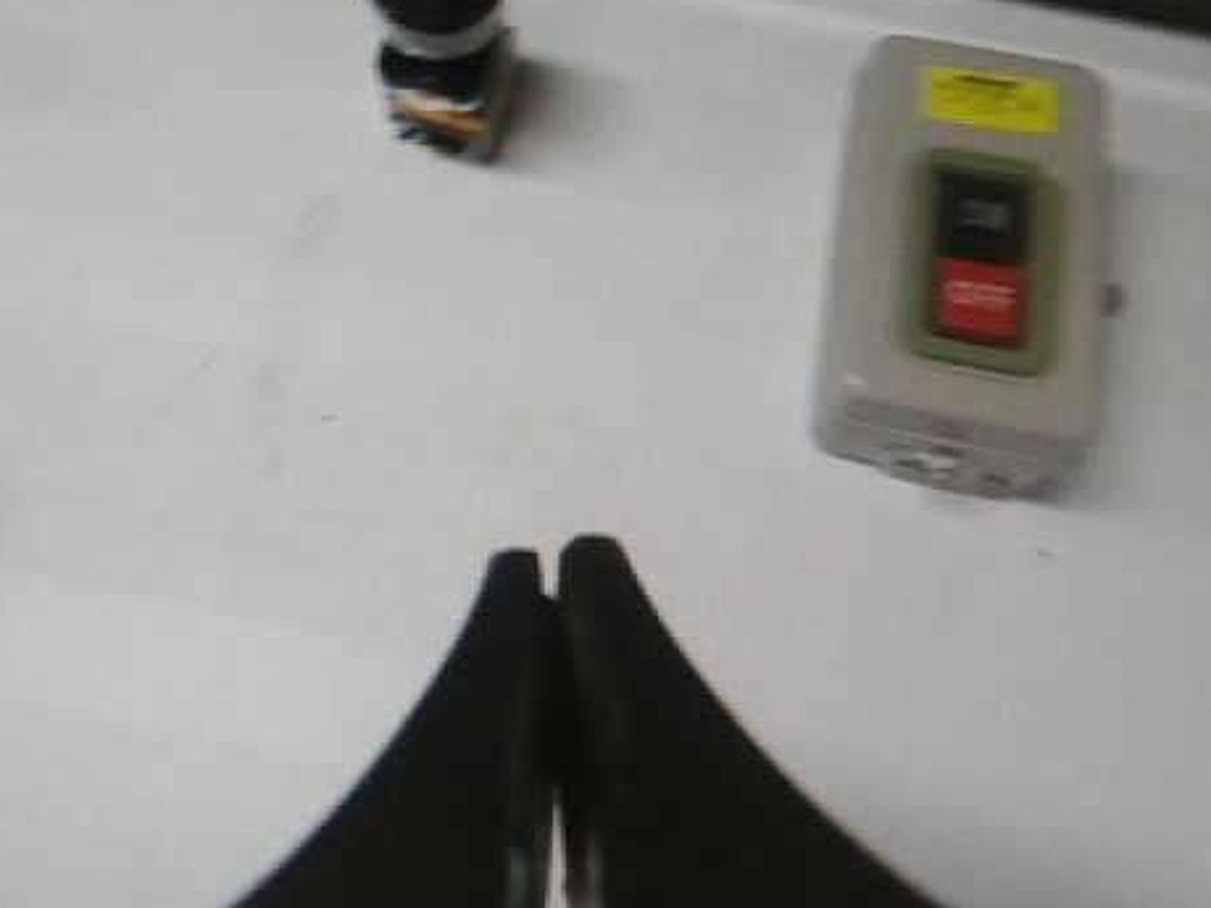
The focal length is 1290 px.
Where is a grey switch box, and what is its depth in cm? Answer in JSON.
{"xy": [959, 380], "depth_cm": 29.3}
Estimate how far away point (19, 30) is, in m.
0.382
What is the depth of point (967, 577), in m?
0.325
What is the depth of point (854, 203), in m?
0.315
